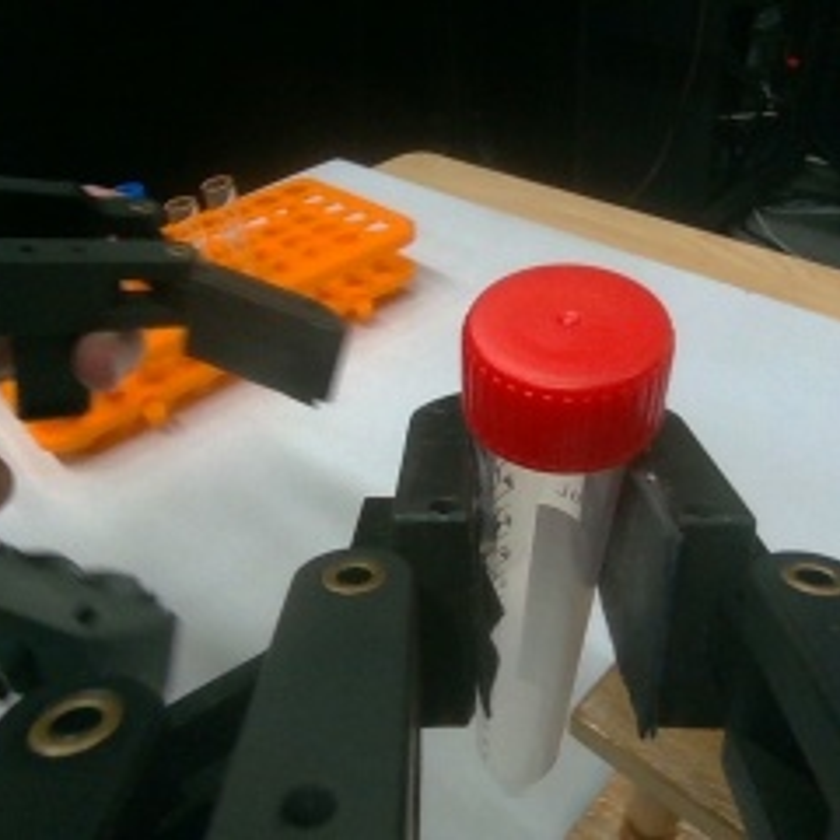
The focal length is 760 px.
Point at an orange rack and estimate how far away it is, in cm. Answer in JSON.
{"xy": [309, 236], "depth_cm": 45.6}
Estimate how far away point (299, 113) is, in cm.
141.8
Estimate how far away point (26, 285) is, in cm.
16.7
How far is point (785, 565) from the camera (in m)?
0.070
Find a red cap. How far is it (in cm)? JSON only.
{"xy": [565, 337], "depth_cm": 7.0}
